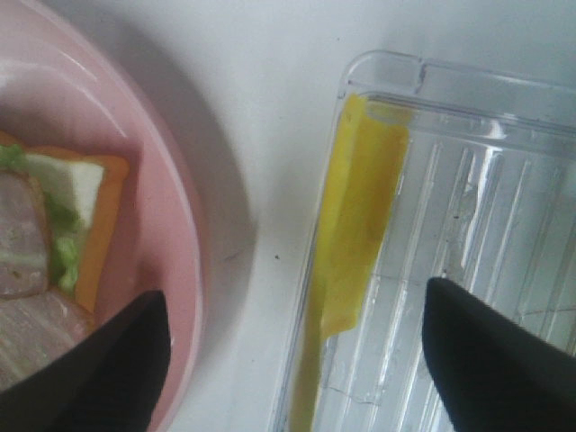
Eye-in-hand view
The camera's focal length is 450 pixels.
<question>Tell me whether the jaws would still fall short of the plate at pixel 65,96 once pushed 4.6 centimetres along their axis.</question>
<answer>yes</answer>
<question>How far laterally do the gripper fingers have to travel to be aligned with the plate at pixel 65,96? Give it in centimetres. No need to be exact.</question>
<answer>8 centimetres left</answer>
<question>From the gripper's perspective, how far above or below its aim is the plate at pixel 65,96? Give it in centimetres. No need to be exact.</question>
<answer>5 centimetres up</answer>
